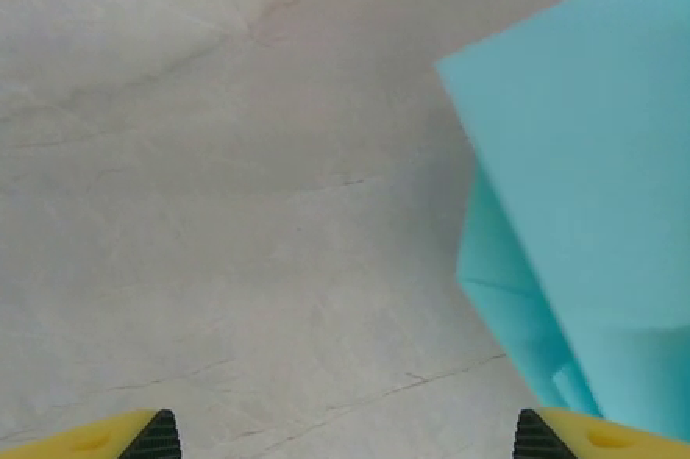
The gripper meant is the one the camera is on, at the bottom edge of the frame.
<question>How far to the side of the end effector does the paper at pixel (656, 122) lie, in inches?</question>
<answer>3.5 inches right, approximately.</answer>
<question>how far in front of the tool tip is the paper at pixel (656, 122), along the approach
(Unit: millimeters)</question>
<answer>Roughly 96 millimeters ahead of the tips.</answer>
